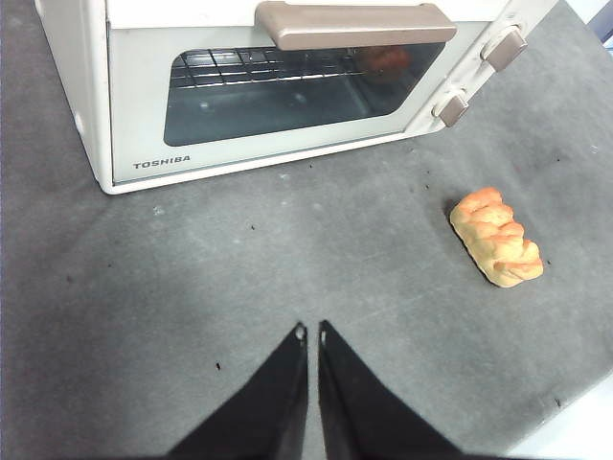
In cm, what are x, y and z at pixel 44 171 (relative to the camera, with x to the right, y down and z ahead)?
(-21.2, -4.7, 34.5)

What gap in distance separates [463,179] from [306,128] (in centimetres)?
24.0

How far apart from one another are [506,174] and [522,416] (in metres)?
0.295

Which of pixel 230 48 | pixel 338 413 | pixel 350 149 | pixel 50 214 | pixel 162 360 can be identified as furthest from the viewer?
pixel 350 149

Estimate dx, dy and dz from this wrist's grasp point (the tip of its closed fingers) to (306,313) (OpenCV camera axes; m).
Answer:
(-0.006, 0.044, 0.234)

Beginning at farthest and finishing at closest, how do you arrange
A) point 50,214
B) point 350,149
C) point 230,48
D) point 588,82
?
point 588,82 → point 350,149 → point 50,214 → point 230,48

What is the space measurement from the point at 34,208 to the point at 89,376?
0.134 meters

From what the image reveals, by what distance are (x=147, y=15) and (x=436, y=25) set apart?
0.173 metres

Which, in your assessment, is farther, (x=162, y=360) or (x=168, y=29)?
(x=162, y=360)

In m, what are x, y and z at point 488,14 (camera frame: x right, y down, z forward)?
(0.136, -0.167, 0.339)

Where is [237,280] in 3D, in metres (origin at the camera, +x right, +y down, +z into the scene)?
(-0.063, 0.041, 0.358)

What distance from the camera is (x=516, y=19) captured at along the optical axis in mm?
363

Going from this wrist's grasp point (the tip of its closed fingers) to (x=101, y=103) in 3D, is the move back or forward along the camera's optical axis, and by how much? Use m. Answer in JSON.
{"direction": "forward", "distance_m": 0.114}

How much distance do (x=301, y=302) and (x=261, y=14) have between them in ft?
0.734

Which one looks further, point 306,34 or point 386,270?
point 386,270

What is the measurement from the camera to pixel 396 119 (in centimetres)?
43.4

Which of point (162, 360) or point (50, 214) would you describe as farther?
point (50, 214)

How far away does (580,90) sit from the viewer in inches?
29.17

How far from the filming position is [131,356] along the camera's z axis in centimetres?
30.4

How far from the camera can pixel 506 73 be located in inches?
26.69

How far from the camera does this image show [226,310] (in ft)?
1.125

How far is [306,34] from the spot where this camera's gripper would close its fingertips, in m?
0.160

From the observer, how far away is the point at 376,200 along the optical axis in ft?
1.498

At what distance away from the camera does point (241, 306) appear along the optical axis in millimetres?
349

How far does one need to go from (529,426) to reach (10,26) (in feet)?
1.955

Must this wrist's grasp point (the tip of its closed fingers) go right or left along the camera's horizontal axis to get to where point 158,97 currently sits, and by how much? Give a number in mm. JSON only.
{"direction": "left", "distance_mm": 93}

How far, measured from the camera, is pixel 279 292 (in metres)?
0.366
